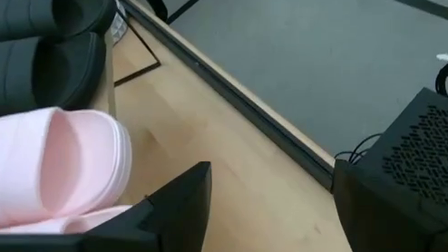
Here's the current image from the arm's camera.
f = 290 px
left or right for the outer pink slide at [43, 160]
The outer pink slide at [43, 160]? left.
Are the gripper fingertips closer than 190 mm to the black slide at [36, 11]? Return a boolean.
false
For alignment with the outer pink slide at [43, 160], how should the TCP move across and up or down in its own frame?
It's 147 mm left and 38 mm down in the gripper's frame.
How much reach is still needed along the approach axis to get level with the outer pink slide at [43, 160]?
81 mm.
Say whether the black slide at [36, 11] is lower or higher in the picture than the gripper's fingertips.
In the picture, the black slide at [36, 11] appears higher than the gripper's fingertips.
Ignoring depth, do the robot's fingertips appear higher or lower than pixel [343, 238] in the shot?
The robot's fingertips are higher in the shot.
